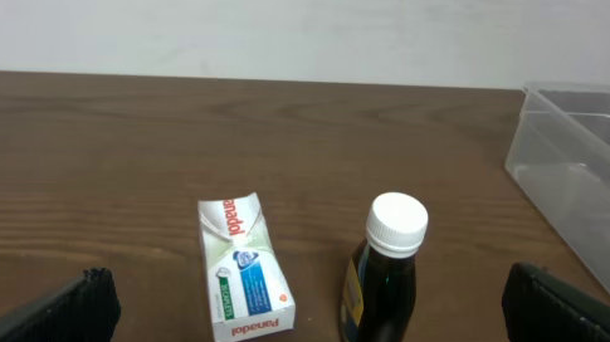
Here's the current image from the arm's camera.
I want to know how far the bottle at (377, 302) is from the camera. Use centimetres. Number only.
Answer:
22.0
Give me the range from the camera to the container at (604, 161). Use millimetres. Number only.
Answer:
312
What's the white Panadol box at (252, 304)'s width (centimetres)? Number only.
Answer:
4.6
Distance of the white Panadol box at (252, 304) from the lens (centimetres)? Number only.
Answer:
24.8
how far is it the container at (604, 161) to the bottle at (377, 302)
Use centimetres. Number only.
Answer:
22.5
